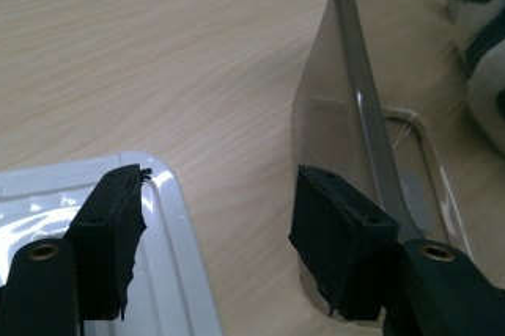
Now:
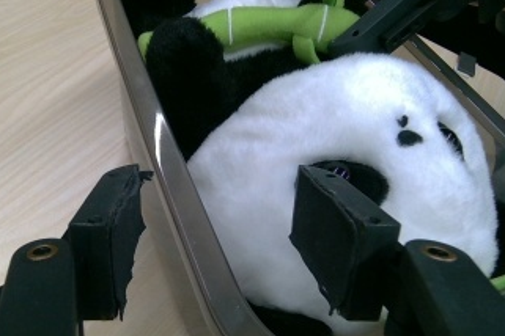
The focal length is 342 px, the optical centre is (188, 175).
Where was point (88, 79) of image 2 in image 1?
[284, 63]
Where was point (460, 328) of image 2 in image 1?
on the gripper
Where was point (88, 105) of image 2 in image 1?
[285, 87]
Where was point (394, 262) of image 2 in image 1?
on the gripper
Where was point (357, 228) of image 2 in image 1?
on the gripper
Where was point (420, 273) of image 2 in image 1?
on the gripper
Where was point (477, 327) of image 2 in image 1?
on the gripper
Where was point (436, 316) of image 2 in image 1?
on the gripper
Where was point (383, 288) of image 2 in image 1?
on the gripper
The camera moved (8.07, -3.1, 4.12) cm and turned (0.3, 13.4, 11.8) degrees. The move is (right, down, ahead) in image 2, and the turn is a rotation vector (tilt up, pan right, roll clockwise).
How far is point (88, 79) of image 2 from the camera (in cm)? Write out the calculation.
Same point in image 1: (284, 63)
Lens distortion: small
With the camera's turn undone = (284, 63) rotated by (-0.3, -13.4, -11.8) degrees = (178, 60)
Parallax in x = 178 − 88 = 90 px
Pixels from centre = 178 − 188 = -10 px
Depth = (focal length × move right − pixels from centre × move ahead) ÷ parallax = (342 × 8.07 − (-10) × 4.12) ÷ 90 = (2759.94 − (-41.2)) ÷ 90 = 2801.14 ÷ 90 = 31.1 cm
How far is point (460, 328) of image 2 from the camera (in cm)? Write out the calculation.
Same point in image 1: it moves with the camera, so can't triangulate
Depth by eye ≈ 4.4 cm
